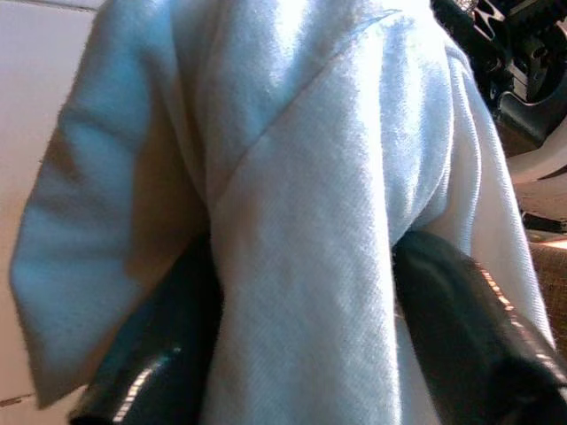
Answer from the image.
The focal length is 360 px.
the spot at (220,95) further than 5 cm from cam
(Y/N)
Y.
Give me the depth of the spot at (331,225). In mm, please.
About 60 mm.
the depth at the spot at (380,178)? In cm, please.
About 6.5 cm.
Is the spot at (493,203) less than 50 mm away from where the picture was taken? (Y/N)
N.
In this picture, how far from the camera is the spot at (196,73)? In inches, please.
About 2.9 in.
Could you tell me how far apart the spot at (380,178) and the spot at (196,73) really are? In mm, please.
About 43 mm.
